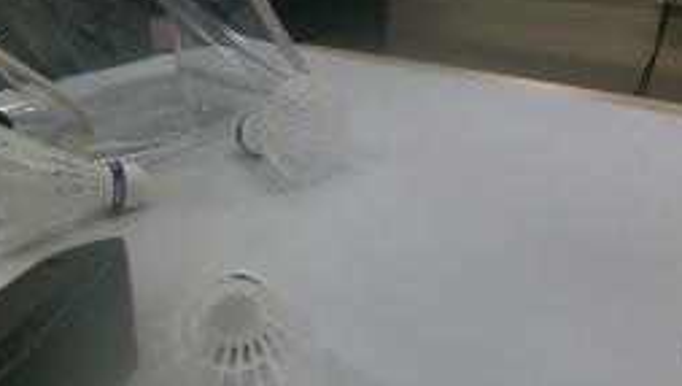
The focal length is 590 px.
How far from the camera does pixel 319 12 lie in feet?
3.687

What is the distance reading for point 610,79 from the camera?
1.465 m

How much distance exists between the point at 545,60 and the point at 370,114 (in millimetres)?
1259

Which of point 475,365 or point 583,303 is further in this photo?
point 583,303

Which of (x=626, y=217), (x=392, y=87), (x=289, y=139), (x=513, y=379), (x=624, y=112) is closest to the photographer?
(x=513, y=379)

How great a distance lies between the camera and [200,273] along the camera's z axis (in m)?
0.261

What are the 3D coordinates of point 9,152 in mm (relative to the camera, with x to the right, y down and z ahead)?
(-156, -19, 283)

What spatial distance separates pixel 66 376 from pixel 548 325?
0.184 meters

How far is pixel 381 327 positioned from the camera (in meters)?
0.221

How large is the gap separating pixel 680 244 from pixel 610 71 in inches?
52.92

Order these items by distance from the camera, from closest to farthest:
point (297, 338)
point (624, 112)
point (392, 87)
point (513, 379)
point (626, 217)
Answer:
point (513, 379) < point (297, 338) < point (626, 217) < point (624, 112) < point (392, 87)

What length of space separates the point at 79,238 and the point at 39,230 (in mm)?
19

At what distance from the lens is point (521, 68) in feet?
5.283

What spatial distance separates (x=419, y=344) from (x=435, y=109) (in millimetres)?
271

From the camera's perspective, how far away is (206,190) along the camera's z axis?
1.119ft

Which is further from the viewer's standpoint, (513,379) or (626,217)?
(626,217)

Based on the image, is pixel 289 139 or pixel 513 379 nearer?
pixel 513 379

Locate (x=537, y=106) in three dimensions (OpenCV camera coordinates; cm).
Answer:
(15.0, -6.6, 44.4)

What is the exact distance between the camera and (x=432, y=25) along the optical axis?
1.754 m

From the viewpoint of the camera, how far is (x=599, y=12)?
1.426 m

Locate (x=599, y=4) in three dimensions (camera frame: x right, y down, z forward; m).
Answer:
(0.632, -0.459, 1.419)

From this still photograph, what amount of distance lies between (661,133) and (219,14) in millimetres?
309

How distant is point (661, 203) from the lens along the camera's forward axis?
295 mm
